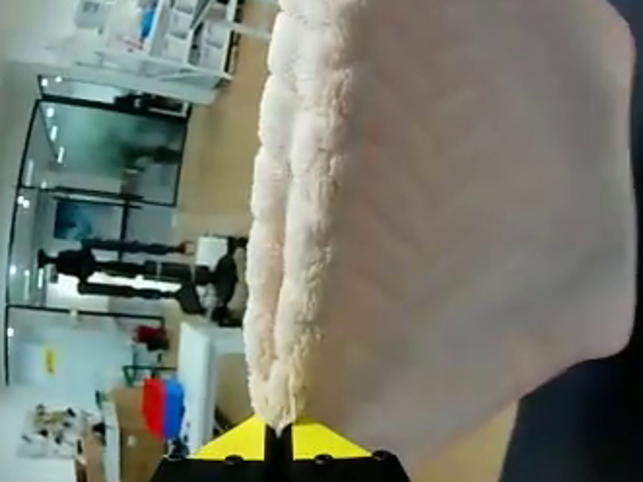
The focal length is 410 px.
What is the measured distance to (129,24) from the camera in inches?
112.86

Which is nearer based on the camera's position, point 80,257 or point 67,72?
point 80,257

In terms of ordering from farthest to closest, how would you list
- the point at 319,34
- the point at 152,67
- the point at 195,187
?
the point at 195,187, the point at 152,67, the point at 319,34

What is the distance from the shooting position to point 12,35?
2388mm

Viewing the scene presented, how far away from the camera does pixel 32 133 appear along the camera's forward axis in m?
3.377

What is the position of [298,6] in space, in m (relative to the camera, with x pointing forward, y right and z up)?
(0.106, -0.005, 0.068)

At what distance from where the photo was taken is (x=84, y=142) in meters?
3.740

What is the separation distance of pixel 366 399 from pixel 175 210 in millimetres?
4581

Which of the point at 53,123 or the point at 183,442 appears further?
the point at 53,123

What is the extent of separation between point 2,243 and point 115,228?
1.283 metres

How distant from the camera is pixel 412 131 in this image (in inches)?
4.49

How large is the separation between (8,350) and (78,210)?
1.742 m

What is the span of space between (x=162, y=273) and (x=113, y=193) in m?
2.161

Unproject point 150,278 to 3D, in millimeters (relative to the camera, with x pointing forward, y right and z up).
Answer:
(2394, -1056, -232)

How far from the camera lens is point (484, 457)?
46.21 inches

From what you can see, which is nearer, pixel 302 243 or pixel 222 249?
pixel 302 243

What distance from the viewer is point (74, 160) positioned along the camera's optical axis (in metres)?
3.717

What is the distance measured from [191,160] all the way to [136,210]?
0.827 meters

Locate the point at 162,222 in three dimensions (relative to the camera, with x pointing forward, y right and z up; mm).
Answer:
(4337, -1761, 215)

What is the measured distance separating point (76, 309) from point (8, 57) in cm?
268.9

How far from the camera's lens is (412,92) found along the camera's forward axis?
111mm

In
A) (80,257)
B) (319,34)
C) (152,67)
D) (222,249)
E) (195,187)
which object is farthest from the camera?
(195,187)

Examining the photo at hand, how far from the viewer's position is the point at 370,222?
113 mm
